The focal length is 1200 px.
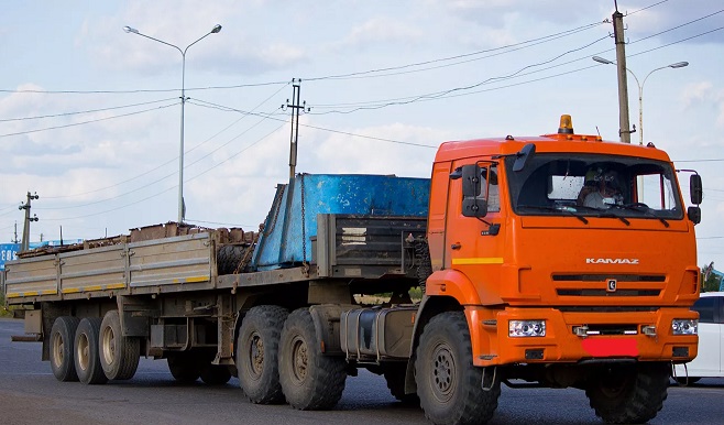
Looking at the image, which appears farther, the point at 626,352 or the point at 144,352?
the point at 144,352

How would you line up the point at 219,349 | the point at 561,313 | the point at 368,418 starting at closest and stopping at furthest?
the point at 561,313
the point at 368,418
the point at 219,349

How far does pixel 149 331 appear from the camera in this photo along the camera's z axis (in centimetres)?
1883

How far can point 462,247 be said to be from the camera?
37.6ft

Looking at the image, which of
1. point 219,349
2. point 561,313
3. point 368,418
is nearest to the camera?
point 561,313

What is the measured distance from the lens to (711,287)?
150 feet

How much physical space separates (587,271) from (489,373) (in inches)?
50.7

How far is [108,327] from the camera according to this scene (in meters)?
19.4

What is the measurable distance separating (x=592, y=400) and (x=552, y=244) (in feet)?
7.98

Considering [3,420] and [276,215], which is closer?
[3,420]

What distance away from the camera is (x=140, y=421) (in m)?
12.4

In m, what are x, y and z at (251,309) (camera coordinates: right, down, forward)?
(-1.43, 1.26, 15.55)

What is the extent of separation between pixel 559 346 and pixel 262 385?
524 cm

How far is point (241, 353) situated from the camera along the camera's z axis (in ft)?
51.1

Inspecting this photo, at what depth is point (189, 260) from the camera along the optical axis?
55.1 ft

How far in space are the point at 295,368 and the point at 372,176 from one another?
247 centimetres

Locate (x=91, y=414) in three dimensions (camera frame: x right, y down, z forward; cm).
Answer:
(-294, 220, 1311)

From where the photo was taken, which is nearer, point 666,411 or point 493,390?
point 493,390

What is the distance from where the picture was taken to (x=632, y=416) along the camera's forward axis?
12148 millimetres

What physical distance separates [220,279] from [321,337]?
9.24ft

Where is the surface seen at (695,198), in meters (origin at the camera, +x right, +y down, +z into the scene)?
(3.23, -0.13, 11.66)

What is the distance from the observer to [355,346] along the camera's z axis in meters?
13.2

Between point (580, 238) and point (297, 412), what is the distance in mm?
4508
